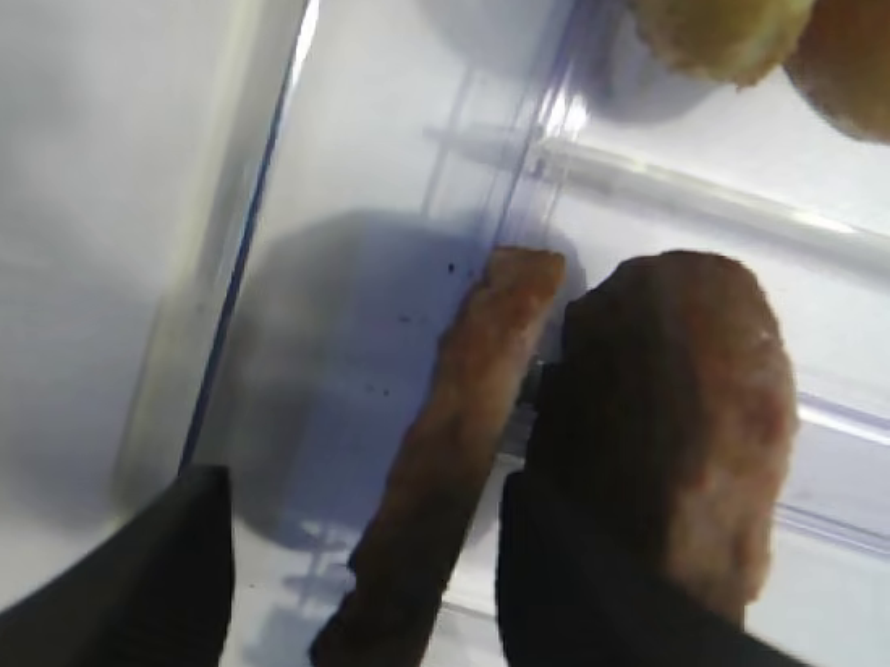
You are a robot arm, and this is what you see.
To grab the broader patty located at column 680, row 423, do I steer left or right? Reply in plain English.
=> To bring the tool in line with the broader patty located at column 680, row 423, nudge it right.
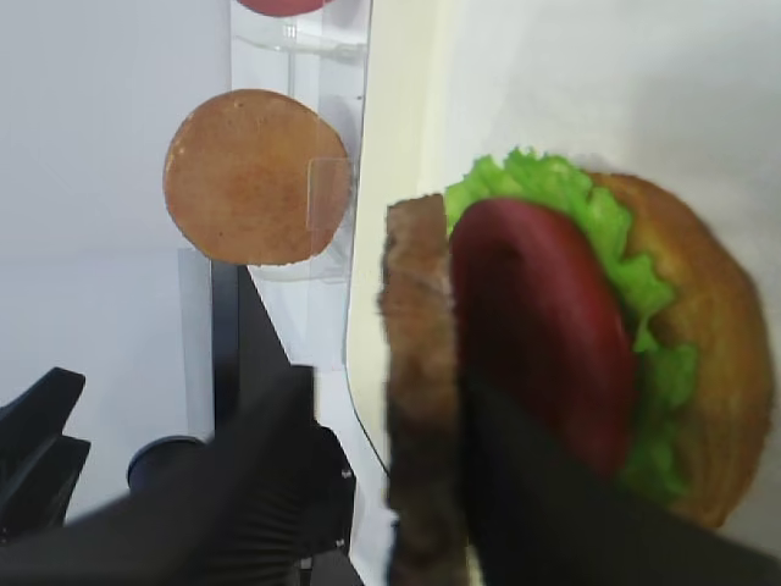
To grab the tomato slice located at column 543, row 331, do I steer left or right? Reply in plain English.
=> To bring the tool in line with the tomato slice located at column 543, row 331, nudge it right.
